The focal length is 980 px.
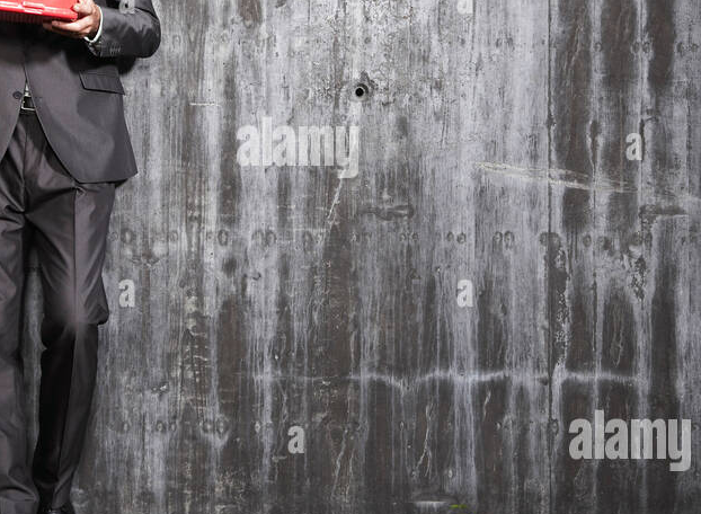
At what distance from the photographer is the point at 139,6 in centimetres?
304

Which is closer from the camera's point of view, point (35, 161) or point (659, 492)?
point (35, 161)

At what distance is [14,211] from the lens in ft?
9.86

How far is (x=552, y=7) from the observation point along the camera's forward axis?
11.2 ft

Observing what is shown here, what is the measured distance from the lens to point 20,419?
3.04 metres

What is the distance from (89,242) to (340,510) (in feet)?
4.20

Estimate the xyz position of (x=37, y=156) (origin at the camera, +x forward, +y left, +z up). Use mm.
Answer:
(2972, 970, 312)

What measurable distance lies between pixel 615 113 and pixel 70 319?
197cm

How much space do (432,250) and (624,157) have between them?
2.45 ft

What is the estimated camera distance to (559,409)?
3485 millimetres

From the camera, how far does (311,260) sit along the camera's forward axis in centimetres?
342

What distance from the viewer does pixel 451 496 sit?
3472 mm

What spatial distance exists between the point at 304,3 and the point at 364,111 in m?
0.43

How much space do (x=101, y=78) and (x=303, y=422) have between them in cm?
136

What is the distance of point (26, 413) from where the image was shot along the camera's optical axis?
336 cm

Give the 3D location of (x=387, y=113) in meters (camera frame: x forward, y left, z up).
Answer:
(3.41, -0.13, 0.50)

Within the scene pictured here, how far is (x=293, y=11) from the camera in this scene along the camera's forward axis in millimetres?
3357

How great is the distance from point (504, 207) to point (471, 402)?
0.69 m

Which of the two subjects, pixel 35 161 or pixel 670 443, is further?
pixel 670 443

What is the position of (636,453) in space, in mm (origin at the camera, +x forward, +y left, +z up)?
(3494, -986, -677)
